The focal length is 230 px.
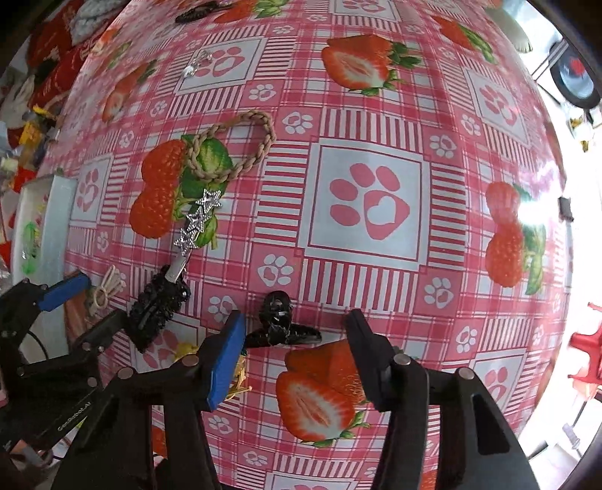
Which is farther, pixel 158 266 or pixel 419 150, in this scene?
pixel 158 266

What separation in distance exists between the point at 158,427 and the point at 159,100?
0.982 ft

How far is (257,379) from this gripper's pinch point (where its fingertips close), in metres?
0.048

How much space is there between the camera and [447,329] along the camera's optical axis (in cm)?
11.6

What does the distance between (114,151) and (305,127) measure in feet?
0.588

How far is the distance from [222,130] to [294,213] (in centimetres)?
8.1

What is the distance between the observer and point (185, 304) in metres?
0.138

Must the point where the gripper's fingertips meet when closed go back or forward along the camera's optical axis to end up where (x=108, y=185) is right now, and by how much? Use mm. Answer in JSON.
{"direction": "forward", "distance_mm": 22}

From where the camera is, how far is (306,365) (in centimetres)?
12.7

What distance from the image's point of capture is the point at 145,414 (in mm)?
55

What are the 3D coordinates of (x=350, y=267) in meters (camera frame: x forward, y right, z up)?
(0.125, 0.031, -0.006)

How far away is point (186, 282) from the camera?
0.138 meters

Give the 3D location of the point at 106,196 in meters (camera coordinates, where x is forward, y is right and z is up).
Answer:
(0.151, -0.169, 0.054)

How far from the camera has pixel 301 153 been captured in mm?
131

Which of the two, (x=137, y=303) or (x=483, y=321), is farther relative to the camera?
(x=137, y=303)

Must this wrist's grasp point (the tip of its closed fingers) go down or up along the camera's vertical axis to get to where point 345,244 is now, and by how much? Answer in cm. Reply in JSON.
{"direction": "up", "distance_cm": 4.4}

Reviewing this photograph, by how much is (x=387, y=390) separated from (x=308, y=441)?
0.350ft

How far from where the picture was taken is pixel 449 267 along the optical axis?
11.7 centimetres

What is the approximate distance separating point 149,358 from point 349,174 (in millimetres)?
194

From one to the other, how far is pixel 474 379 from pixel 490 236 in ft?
0.344

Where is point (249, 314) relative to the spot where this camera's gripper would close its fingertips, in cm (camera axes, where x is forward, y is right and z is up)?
(0.3, -2.8, 0.3)

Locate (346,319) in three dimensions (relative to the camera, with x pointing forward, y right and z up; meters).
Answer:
(0.120, 0.028, -0.034)

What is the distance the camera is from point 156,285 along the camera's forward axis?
13.2 centimetres

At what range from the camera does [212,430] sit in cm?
13.5
